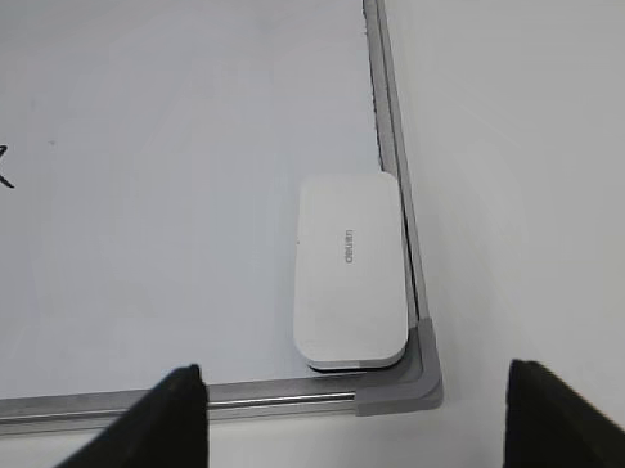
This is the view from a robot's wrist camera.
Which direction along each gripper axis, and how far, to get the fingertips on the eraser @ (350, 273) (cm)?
right 0.2, then down 7.0, then forward 21.6
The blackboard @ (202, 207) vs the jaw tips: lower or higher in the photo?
higher
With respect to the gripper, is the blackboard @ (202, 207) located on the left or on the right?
left
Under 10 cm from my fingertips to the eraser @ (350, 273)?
no
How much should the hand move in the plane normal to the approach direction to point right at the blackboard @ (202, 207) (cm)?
left 9.4, then down 5.9
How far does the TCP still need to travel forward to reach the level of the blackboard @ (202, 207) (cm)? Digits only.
30.0
